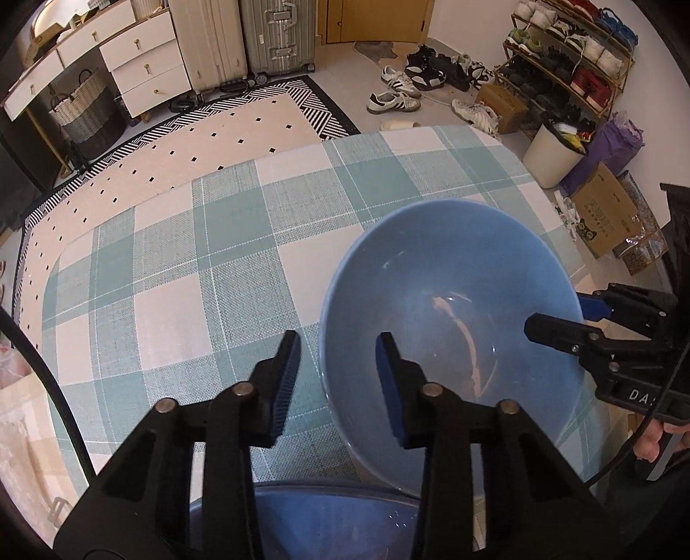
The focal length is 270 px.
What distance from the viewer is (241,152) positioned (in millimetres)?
1040

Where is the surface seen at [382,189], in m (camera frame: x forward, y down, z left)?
(0.299, -0.095, -0.051)

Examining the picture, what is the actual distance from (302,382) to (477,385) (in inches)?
6.62

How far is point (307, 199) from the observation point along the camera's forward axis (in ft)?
0.94

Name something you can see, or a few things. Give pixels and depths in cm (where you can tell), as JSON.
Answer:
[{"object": "teal-and-white checked tablecloth", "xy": [181, 276], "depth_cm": 24.3}, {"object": "darker blue ceramic bowl", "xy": [328, 521]}, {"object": "wide light-blue ceramic bowl", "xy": [449, 328], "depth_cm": 23.4}]

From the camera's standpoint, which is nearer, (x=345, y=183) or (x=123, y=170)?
(x=345, y=183)

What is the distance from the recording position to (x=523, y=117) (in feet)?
3.90

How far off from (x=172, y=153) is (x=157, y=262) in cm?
116.8

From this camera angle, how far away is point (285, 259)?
0.843ft

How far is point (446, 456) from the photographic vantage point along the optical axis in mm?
50

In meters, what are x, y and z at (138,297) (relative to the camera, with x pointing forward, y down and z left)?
(0.229, 0.030, 0.221)

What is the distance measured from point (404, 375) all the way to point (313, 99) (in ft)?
5.02

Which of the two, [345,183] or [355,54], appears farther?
[355,54]

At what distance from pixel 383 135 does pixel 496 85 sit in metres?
1.72

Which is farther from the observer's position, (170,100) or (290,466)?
(170,100)

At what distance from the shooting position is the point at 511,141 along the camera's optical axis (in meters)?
1.26

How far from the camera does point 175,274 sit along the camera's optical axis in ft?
0.80

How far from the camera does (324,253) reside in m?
0.26
